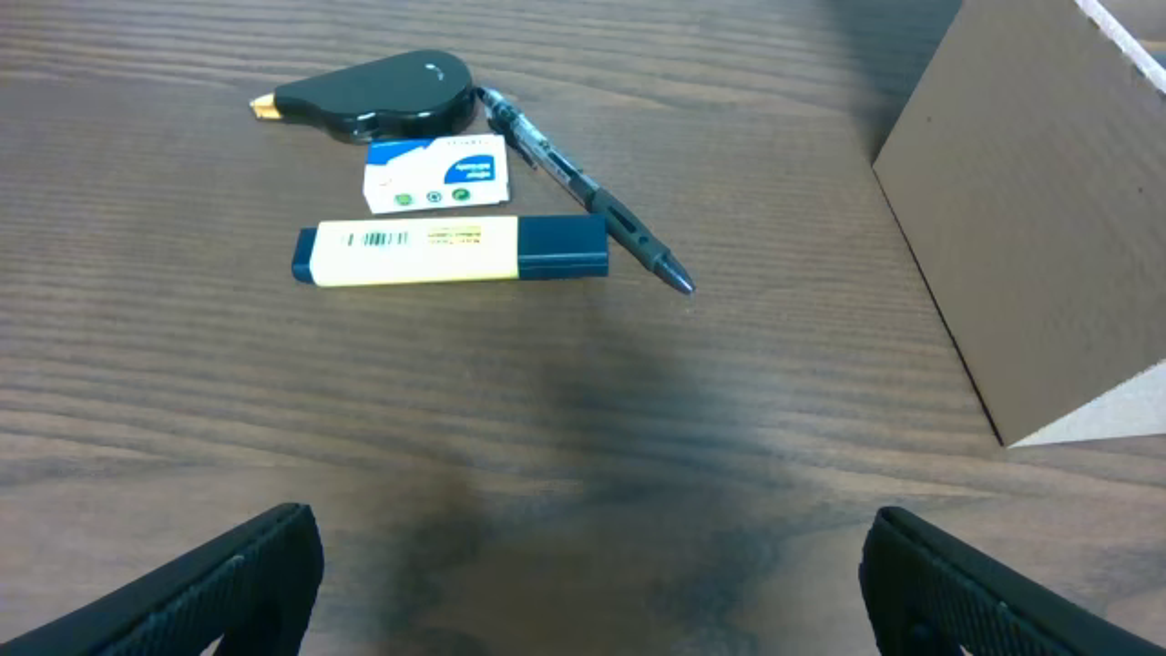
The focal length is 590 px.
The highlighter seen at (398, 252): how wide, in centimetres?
Approximately 2.5 cm.
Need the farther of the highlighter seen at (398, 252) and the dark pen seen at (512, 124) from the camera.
Probably the dark pen.
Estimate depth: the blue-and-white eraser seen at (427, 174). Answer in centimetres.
It's about 23.3 cm away.
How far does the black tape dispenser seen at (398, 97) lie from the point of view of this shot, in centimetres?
It's roughly 25.3 cm from the lens.
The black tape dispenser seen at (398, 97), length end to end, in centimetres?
close to 10.0 cm
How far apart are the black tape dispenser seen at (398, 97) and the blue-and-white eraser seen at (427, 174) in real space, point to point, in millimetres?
Straight line: 48 mm.
